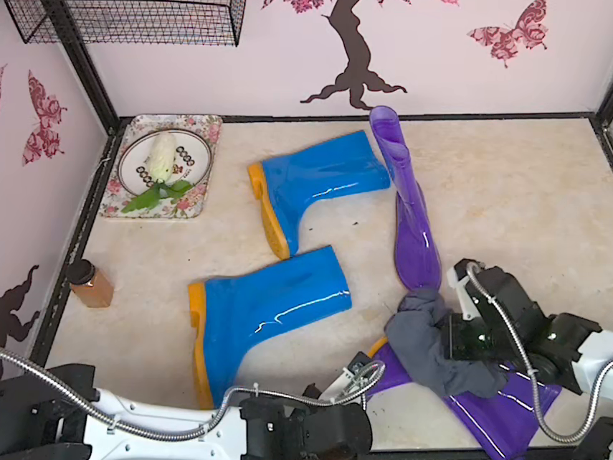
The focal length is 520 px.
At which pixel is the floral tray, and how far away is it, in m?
(120, 196), 1.086 m
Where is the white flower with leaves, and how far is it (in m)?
(162, 150), 1.108 m
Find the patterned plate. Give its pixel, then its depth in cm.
(192, 158), 114.3 cm
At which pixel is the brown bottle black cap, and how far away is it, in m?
(92, 287), 0.876 m
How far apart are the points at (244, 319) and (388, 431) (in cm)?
28.9
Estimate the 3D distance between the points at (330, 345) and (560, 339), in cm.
40.0
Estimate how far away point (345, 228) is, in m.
1.041
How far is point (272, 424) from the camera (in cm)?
59.2
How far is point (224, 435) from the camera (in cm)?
53.9
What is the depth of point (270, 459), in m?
0.567
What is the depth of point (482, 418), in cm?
79.1
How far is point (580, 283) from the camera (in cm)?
96.9
